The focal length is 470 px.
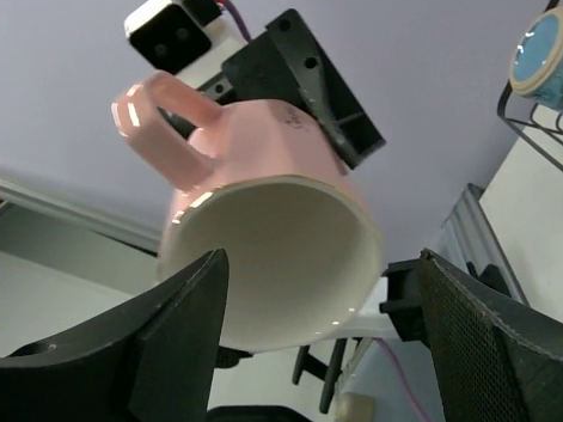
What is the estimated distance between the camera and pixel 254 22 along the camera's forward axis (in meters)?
0.666

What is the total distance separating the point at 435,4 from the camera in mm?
620

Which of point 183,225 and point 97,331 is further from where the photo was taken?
point 183,225

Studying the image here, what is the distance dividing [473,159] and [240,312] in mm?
643

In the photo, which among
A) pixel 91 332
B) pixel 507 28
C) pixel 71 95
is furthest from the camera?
pixel 71 95

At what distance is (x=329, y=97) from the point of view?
0.267 m

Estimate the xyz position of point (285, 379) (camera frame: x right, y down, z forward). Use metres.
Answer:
(0.025, 0.962, 2.737)

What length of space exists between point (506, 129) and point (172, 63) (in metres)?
0.572

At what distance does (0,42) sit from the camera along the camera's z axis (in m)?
0.734

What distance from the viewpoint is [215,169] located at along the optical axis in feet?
0.546

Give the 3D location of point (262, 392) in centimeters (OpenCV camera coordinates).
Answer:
(-10.1, 100.1, 265.4)

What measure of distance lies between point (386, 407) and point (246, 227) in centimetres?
71.7

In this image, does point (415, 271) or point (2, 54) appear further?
point (2, 54)

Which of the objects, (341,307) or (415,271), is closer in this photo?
(341,307)

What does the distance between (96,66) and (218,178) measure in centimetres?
66.2

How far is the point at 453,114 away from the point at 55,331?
2463mm

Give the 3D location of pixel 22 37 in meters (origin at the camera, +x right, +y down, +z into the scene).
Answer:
(-0.387, -0.260, 0.725)

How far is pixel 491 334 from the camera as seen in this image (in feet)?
0.275

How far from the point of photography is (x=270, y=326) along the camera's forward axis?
19.3 cm

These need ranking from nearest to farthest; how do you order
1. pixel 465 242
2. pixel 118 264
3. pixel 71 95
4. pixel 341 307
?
pixel 341 307 < pixel 465 242 < pixel 71 95 < pixel 118 264

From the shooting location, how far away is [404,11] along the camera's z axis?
631mm

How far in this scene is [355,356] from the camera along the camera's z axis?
40.65 inches

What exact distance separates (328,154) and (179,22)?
16.3 cm
